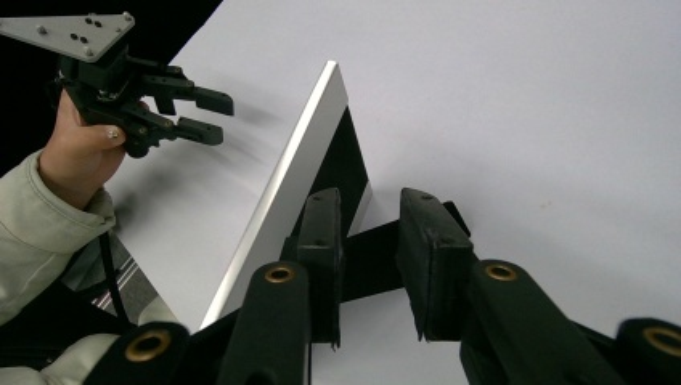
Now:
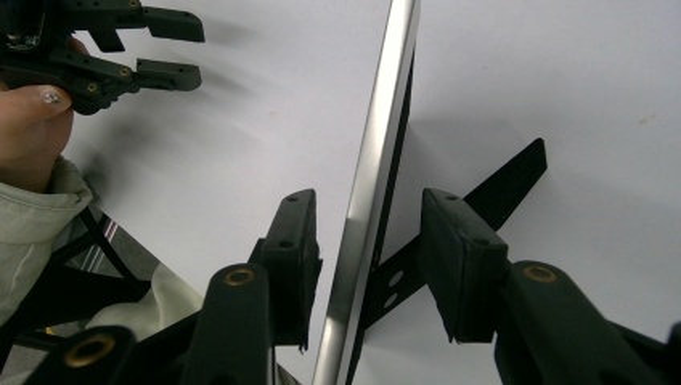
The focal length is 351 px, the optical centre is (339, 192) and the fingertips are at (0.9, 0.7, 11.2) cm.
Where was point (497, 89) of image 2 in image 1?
[440, 172]
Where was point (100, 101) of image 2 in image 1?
[145, 142]
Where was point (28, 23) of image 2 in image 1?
[115, 85]
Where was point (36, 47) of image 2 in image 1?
[114, 100]
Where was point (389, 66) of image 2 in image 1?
[311, 106]
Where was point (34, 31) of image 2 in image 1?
[117, 90]
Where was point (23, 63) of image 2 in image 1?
[106, 109]
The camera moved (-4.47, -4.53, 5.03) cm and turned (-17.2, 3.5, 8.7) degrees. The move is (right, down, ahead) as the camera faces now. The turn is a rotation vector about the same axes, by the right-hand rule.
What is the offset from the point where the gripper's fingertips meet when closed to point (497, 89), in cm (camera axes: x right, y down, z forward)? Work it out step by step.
Same point in image 1: (440, 172)
Lens distortion: small
Corrected for the turn = (440, 172) rotated by (17.2, -3.5, -8.7) degrees = (411, 48)
Parallax in x = 411 - 497 = -86 px
Pixels from centre = 411 - 339 = 72 px
Depth = (focal length * move right - pixels from centre * move ahead) / parallax = (351 * (-4.47) - 72 * 5.03) / (-86) = (-1568.97 - 362.16) / (-86) = -1931.13 / (-86) = 22.5 cm
Right of the camera = (x - centre x) * depth / focal length = (497 - 339) * 22.5 / 351 = 10.1 cm
Down from the camera = (y - centre y) * depth / focal length = (89 - 192) * 22.5 / 351 = -6.6 cm
Offset = (right, down, depth) - fingertips = (10.1, -6.6, 22.5) - (0.9, 0.7, 11.2) = (9.2, -7.3, 11.3) cm
Between the fingers? no
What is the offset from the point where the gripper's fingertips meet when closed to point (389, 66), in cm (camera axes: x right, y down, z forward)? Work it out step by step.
Same point in image 1: (311, 106)
Lens distortion: small
Corrected for the turn = (311, 106) rotated by (17.2, -3.5, -8.7) degrees = (261, -11)
Parallax in x = 261 - 389 = -128 px
Pixels from centre = 261 - 339 = -78 px
Depth = (focal length * move right - pixels from centre * move ahead) / parallax = (351 * (-4.47) - (-78) * 5.03) / (-128) = (-1568.97 - (-392.34)) / (-128) = -1176.63 / (-128) = 9.2 cm
Right of the camera = (x - centre x) * depth / focal length = (389 - 339) * 9.2 / 351 = 1.3 cm
Down from the camera = (y - centre y) * depth / focal length = (66 - 192) * 9.2 / 351 = -3.3 cm
Offset = (right, down, depth) - fingertips = (1.3, -3.3, 9.2) - (0.9, 0.7, 11.2) = (0.4, -4.0, -2.0) cm
Between the fingers? no
